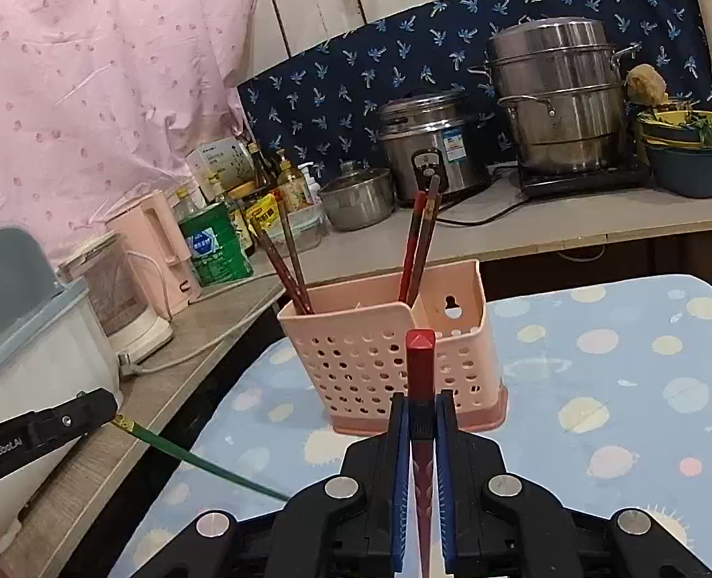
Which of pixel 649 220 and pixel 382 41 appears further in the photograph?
pixel 382 41

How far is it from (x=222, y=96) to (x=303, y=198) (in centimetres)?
45.1

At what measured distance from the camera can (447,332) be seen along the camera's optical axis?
0.388 m

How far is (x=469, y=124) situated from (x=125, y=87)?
88.3 cm

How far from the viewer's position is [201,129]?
1170mm

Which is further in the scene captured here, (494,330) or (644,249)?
(644,249)

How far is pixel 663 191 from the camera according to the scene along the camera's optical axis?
2.097 ft

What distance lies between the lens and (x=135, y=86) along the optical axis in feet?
2.973

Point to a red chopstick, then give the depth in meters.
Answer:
(420, 383), 0.107 meters

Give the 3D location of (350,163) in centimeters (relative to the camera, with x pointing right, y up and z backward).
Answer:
(-1.9, 30.2, -97.8)

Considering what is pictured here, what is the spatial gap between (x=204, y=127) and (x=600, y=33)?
110.4 centimetres

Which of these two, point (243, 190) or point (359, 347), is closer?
point (359, 347)

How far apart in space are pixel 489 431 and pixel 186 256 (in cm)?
65.7

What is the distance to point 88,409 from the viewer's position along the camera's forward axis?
0.592ft

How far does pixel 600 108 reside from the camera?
2.141 ft

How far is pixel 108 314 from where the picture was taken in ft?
2.419

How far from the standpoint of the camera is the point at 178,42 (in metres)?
0.980

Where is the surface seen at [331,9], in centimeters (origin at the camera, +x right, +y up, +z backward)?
(-11.7, 91.0, -114.0)
